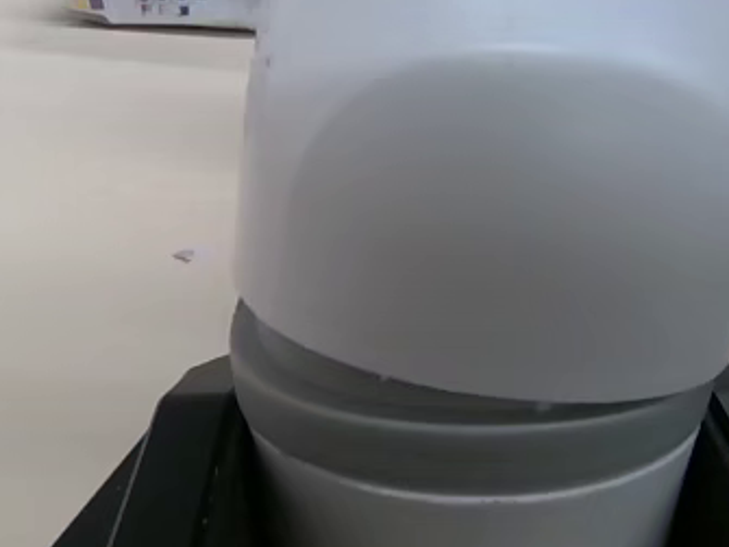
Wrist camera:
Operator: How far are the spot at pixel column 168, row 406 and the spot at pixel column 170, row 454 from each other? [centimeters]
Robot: About 0.6cm.
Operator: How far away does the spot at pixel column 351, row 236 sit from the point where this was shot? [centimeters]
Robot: The spot at pixel column 351, row 236 sits about 6.1cm away.
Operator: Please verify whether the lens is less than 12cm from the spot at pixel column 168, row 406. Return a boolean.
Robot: True
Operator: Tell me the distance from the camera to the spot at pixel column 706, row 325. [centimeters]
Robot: It's 6.4cm away.
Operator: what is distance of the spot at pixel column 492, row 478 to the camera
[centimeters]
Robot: Somewhere near 6.4cm.
